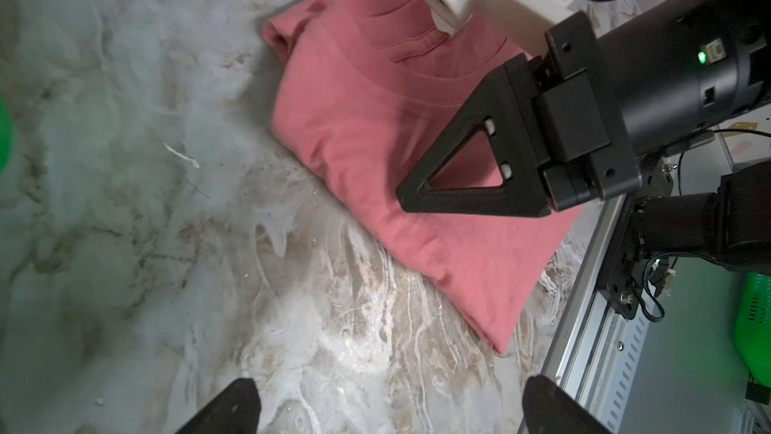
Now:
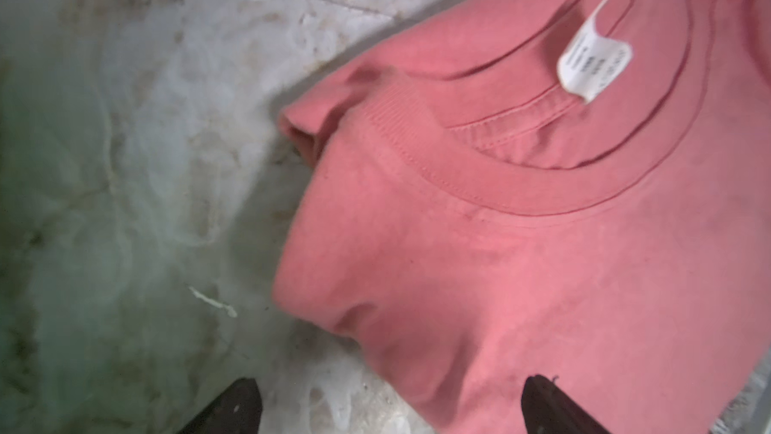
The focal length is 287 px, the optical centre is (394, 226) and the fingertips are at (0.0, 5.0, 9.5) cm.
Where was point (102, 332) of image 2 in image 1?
[97, 166]
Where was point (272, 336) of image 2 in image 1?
[226, 184]
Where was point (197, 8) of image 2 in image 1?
out of view
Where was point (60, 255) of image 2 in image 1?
[64, 108]
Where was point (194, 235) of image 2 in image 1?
[165, 107]
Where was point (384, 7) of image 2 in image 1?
out of view
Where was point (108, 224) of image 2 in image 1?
[101, 90]
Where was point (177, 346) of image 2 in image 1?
[155, 183]
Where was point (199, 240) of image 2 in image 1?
[169, 111]
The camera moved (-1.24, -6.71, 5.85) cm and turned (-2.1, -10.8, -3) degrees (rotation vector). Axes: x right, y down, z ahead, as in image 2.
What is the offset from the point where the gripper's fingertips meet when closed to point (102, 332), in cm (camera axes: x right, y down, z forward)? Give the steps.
In image 1: (97, 166)
Lens distortion: small
Corrected for the turn = (97, 166) rotated by (2.1, 10.8, 3) degrees = (193, 153)
Parallax in y = 153 - 332 = -179 px
Pixels from centre = 153 - 226 = -73 px
Depth = (focal length · move down - pixels from centre · move ahead) / parallax = (287 · (-6.71) - (-73) · 5.85) / (-179) = (-1925.77 - (-427.05)) / (-179) = -1498.72 / (-179) = 8.4 cm
Right of the camera ≈ -8.5 cm
Down from the camera ≈ 2.9 cm
Offset = (right, down, depth) - fingertips = (-8.5, 2.9, 8.4) - (0.0, 5.0, 9.5) = (-8.5, -2.1, -1.1) cm
Between the fingers? no
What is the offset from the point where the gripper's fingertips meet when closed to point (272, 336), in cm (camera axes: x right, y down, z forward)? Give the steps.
In image 1: (226, 184)
Lens distortion: small
Corrected for the turn = (226, 184) rotated by (2.1, 10.8, 3) degrees = (294, 170)
Parallax in y = 170 - 336 = -166 px
Pixels from centre = 170 - 226 = -56 px
Depth = (focal length · move down - pixels from centre · move ahead) / parallax = (287 · (-6.71) - (-56) · 5.85) / (-166) = (-1925.77 - (-327.6)) / (-166) = -1598.17 / (-166) = 9.6 cm
Right of the camera ≈ -4.1 cm
Down from the camera ≈ 3.4 cm
Offset = (right, down, depth) - fingertips = (-4.1, 3.4, 9.6) - (0.0, 5.0, 9.5) = (-4.1, -1.6, 0.1) cm
Between the fingers? maybe
